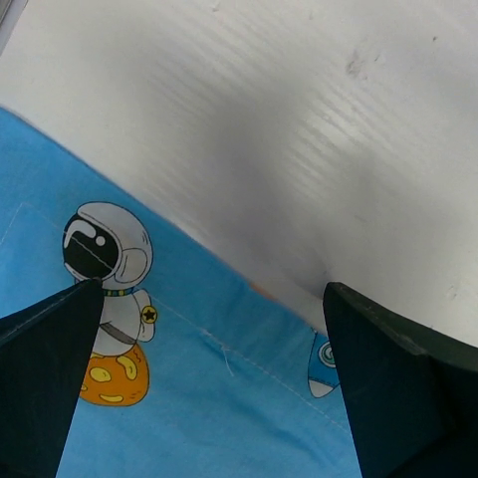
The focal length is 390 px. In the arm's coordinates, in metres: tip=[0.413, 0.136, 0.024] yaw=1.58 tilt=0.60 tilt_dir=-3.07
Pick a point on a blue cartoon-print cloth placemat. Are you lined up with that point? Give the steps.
Blue cartoon-print cloth placemat: pixel (209, 382)
Going straight down, the gripper lands at: (213, 285)
Gap right in the image ≈ -0.001 m
Gap up in the image ≈ -0.045 m
Image right, in the arm's axes = (cos(yaw), sin(yaw)) = (cos(1.58), sin(1.58)) = (-0.009, 1.000)
Image up, in the arm's axes = (-sin(yaw), cos(yaw)) = (-1.000, -0.009)
Move = gap right × image right + gap up × image up = -0.001 × (-0.009, 1.000) + (-0.045) × (-1.000, -0.009) = (0.045, -0.001) m
New position = tip + move = (0.413, 0.136) + (0.045, -0.001) = (0.458, 0.135) m
Distance to move = √(0.045² + (-0.001)²) = 0.045 m
Lined up (within 0.02 m)? 0.045 ≥ 0.02, so no
